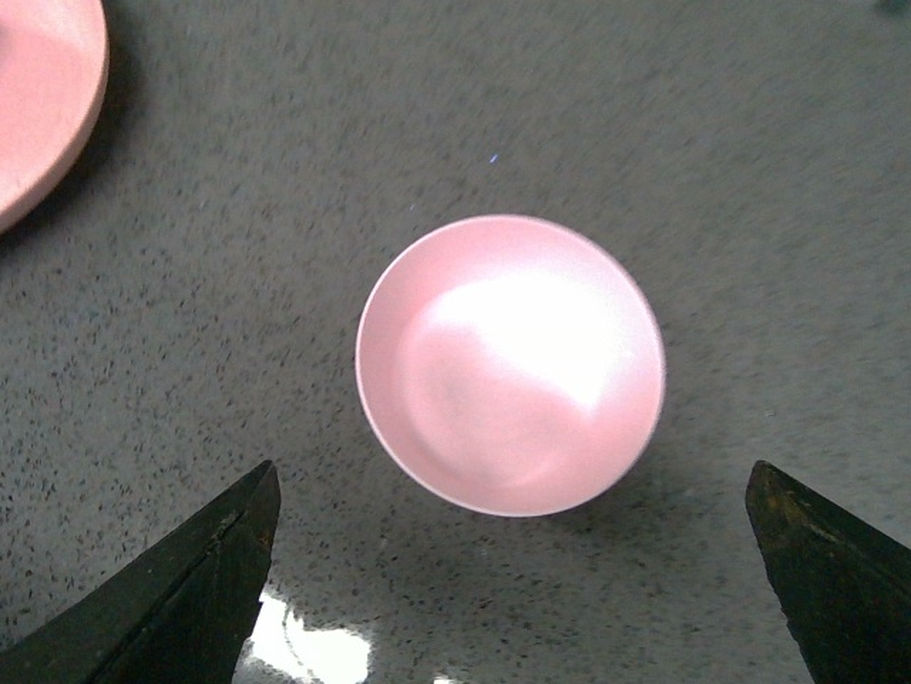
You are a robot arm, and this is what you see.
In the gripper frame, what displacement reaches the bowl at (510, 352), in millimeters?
right by 17, down by 64 and forward by 152
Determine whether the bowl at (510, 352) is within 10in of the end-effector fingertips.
yes
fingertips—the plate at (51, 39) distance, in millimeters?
337
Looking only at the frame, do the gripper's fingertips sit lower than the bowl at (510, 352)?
yes
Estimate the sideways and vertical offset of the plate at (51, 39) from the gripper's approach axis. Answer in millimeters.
left by 215 and up by 63
